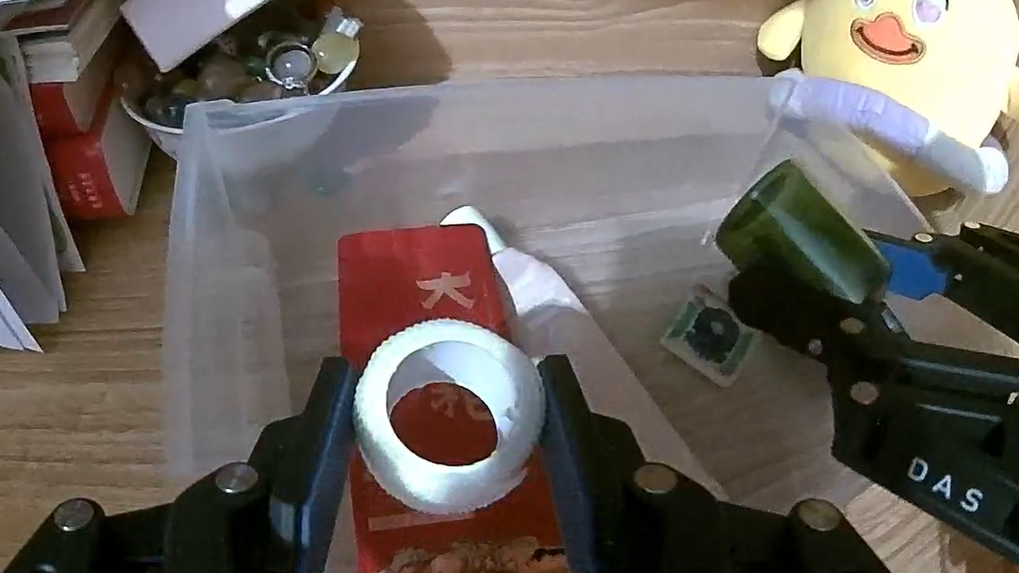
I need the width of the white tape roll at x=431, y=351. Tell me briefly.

Something like 3.7 cm.

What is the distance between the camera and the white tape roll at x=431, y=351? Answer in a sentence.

It's roughly 11.6 cm from the lens.

